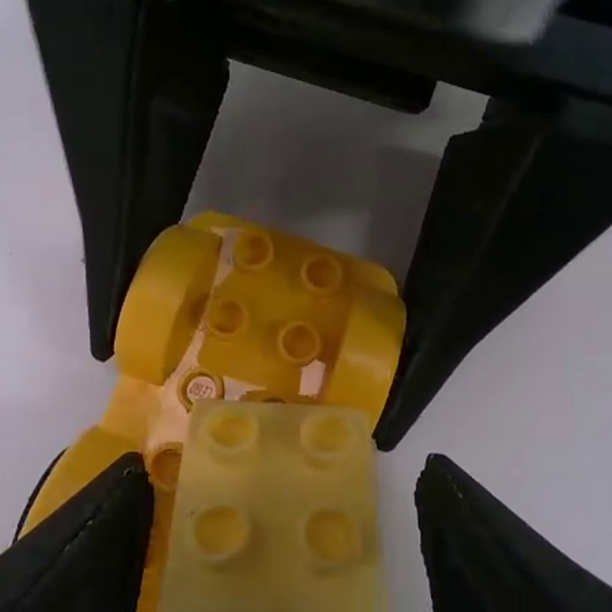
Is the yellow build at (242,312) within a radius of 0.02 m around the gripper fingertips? No.
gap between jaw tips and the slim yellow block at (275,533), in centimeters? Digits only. 1.1
